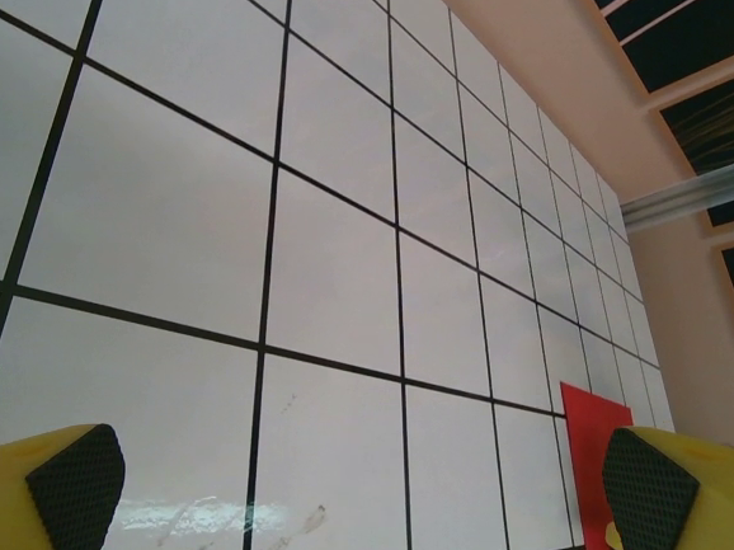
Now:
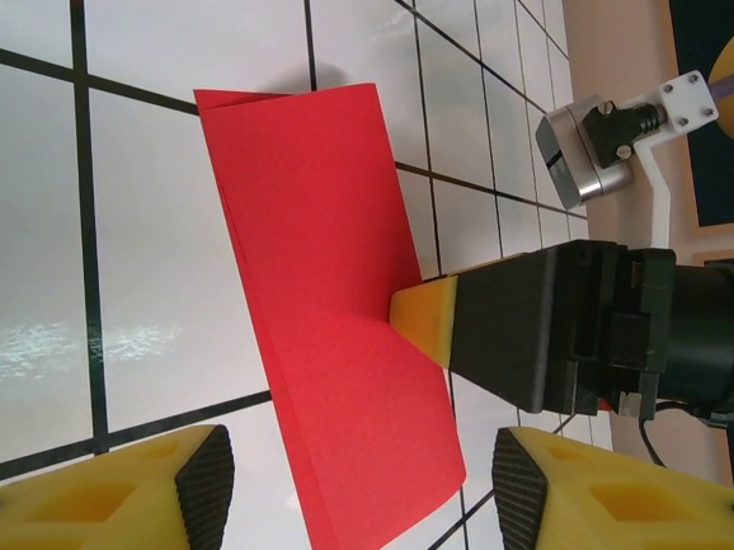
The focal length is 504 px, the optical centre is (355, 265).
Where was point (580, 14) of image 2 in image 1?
[649, 265]
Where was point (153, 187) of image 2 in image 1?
[428, 436]
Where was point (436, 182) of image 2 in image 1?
[558, 420]
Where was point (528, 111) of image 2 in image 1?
[616, 354]
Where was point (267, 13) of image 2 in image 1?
[467, 327]
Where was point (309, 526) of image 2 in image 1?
out of view
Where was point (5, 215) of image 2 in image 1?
[383, 453]
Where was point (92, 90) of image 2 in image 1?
[407, 387]
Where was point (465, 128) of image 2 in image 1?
[573, 377]
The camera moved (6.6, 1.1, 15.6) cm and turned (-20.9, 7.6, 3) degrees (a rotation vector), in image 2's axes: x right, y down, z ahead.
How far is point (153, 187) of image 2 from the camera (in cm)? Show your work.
Match in image 1: (428, 436)
Lens distortion: small
Corrected for the turn = (428, 436) rotated by (20.9, -7.6, -3) degrees = (362, 243)
Parallax in x = 362 - 153 = 209 px
Pixels from centre = 362 - 355 = 7 px
Depth = (focal length · move right - pixels from centre · move ahead) / parallax = (504 · 6.6 - 7 · 15.6) / 209 = (3326.4 - 109.2) / 209 = 3217.2 / 209 = 15.4 cm
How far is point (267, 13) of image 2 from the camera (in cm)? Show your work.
Match in image 1: (467, 327)
Lens distortion: small
Corrected for the turn = (467, 327) rotated by (20.9, -7.6, -3) degrees = (398, 137)
Parallax in x = 398 - 267 = 131 px
Pixels from centre = 398 - 355 = 43 px
Depth = (focal length · move right - pixels from centre · move ahead) / parallax = (504 · 6.6 - 43 · 15.6) / 131 = (3326.4 - 670.8) / 131 = 2655.6 / 131 = 20.3 cm
